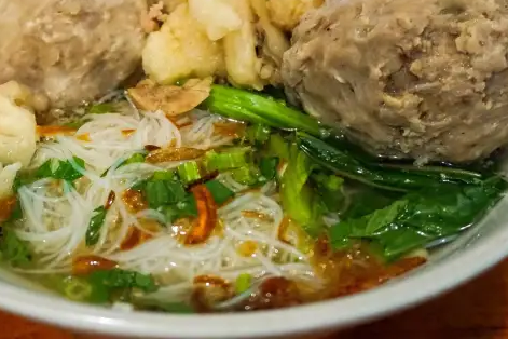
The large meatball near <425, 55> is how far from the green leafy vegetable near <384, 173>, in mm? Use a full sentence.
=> The Euclidean distance from the green leafy vegetable near <384, 173> to the large meatball near <425, 55> measures 39 mm.
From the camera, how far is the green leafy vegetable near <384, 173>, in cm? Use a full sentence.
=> Along the camera's viewing axis, the green leafy vegetable near <384, 173> is 27.8 cm out.
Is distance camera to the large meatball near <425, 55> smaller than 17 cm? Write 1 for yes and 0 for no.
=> 0
